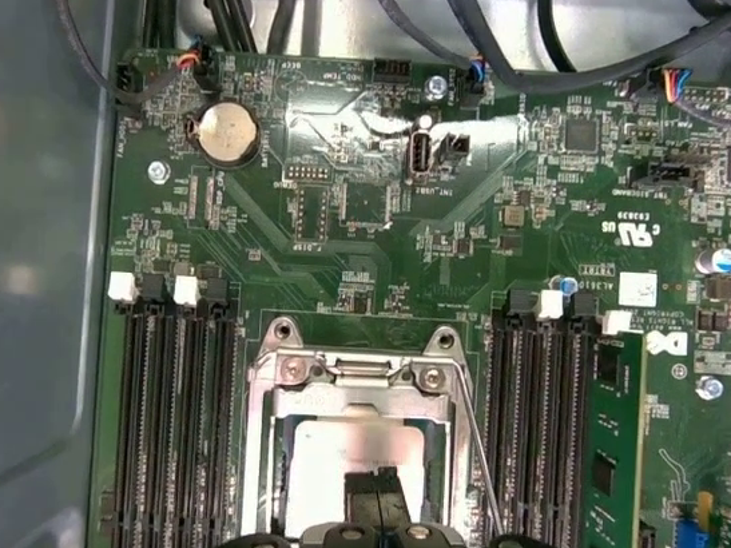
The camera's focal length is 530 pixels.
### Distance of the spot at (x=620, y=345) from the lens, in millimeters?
It's roughly 164 mm from the lens.

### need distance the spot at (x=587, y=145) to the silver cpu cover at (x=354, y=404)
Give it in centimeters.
Roughly 12.1 cm.

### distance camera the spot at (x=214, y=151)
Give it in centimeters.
17.6 cm.

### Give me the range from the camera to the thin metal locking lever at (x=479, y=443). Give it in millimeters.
Around 180 mm.

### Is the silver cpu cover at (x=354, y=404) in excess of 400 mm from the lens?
no

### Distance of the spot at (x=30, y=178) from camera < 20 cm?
yes

